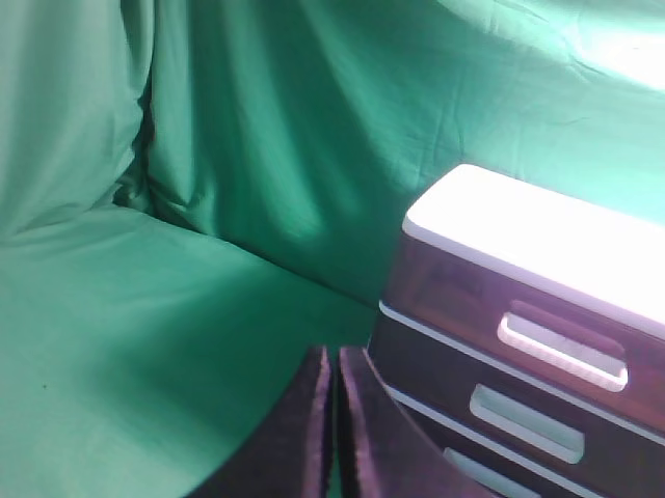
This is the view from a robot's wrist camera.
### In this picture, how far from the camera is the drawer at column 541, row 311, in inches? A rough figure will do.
Close to 17in.

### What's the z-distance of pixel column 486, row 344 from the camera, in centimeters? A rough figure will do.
About 47cm.

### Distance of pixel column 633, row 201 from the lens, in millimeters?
That's 579mm.

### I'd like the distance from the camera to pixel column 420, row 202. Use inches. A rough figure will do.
Somewhere near 21in.

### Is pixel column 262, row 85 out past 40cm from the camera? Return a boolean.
true

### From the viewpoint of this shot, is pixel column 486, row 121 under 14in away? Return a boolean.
false

